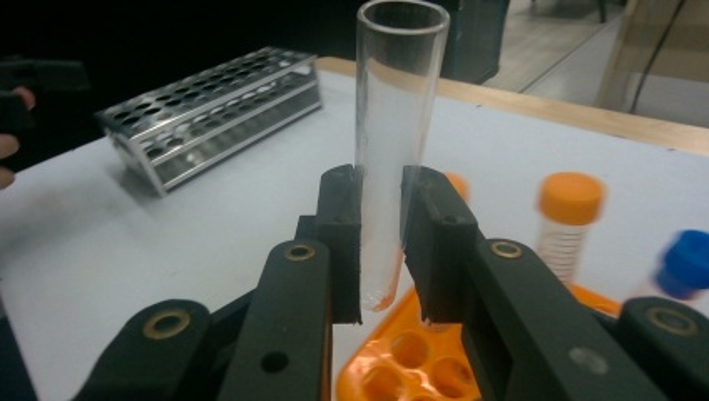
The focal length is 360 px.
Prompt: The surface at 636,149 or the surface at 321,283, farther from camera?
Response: The surface at 636,149.

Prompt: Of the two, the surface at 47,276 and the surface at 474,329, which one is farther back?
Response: The surface at 47,276.

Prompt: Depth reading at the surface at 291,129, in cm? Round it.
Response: 47 cm.

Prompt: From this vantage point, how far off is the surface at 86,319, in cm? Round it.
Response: 27 cm.

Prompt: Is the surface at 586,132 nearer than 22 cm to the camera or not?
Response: No.

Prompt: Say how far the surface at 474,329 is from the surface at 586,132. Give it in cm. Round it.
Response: 40 cm.

